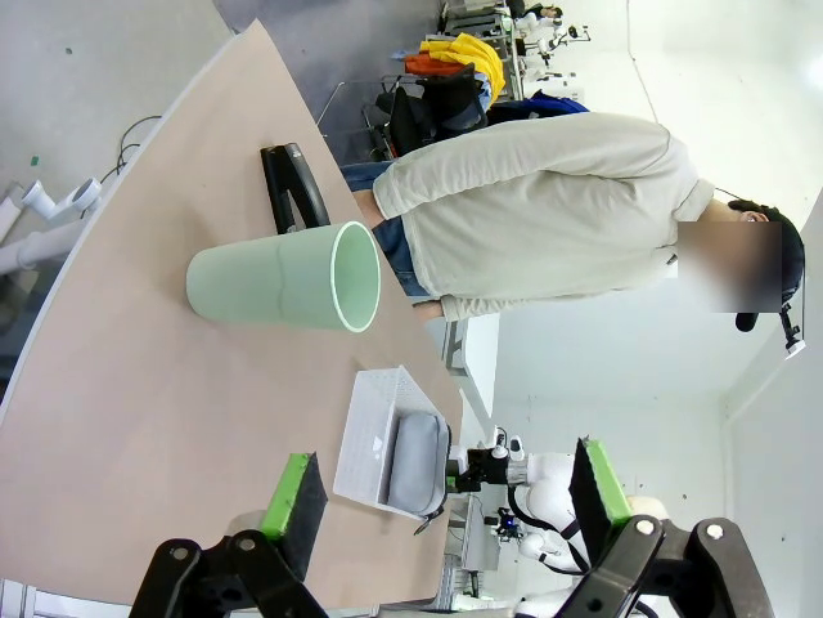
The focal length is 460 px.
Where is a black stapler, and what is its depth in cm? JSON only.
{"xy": [287, 170], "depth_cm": 47.8}
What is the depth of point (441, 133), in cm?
262.9
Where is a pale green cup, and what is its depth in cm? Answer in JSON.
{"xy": [313, 277], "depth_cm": 32.5}
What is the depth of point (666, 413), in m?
3.698
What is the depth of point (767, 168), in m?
3.350
